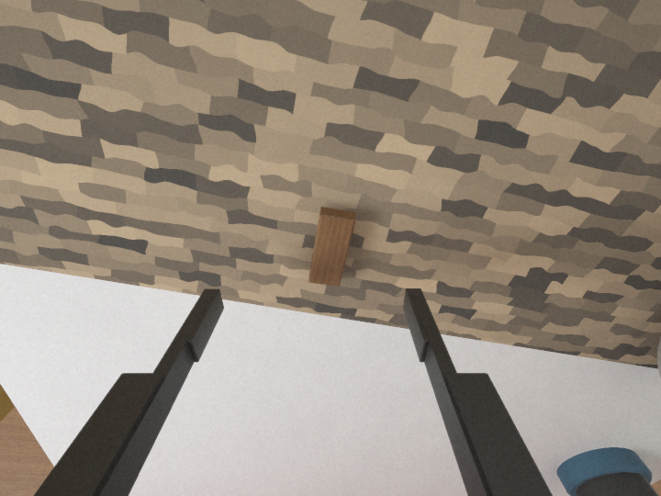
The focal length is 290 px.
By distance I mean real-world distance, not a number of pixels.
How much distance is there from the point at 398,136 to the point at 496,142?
0.179 ft

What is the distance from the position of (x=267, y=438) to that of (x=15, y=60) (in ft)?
1.199

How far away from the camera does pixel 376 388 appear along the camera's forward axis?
28.0cm

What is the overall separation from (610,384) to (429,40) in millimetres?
341

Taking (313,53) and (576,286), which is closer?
(313,53)

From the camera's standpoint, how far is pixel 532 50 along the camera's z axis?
0.464 ft

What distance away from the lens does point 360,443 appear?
1.092 feet

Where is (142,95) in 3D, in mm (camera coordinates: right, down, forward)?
(-97, -78, 152)

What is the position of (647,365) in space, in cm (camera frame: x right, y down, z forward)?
(28.1, 10.4, 26.1)

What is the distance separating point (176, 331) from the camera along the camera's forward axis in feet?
0.792

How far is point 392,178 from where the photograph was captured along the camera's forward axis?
0.571 ft

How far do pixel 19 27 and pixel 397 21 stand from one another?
0.176 meters

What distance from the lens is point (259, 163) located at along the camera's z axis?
17.0cm

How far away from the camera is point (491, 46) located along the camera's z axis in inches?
5.54

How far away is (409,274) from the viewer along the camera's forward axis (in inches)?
8.27

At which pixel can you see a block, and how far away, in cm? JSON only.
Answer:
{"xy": [331, 246], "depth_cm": 18.3}

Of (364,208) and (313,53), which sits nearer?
(313,53)
